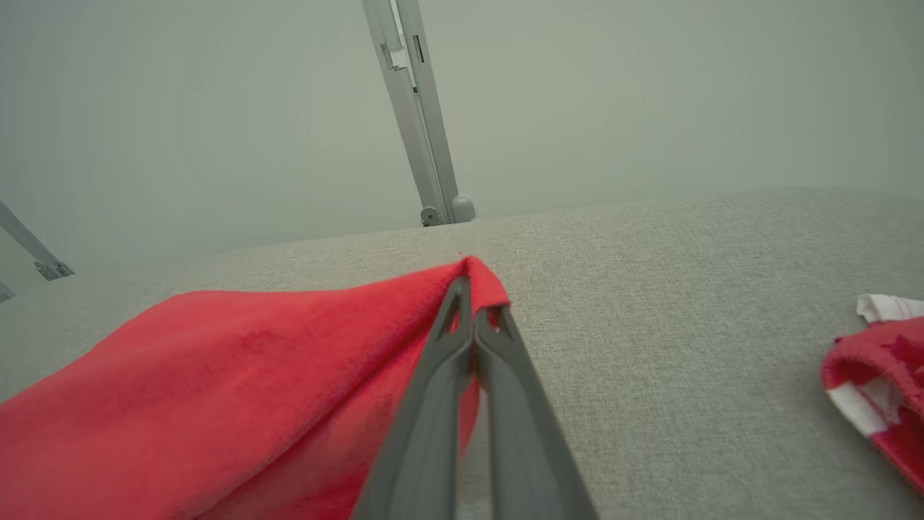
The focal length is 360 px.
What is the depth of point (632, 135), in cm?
54.5
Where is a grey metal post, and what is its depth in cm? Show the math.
Location: (422, 115)
Endpoints: (395, 116), (439, 104)
Size in the image = √((439 - 395)² + (116 - 104)²) = 46 px
Real size ≈ 7.2 cm
Depth = focal length · real size / size in the image = 360 · 7.2 / 46 = 56.3 cm
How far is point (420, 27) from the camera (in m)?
0.489
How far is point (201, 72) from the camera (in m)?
0.539
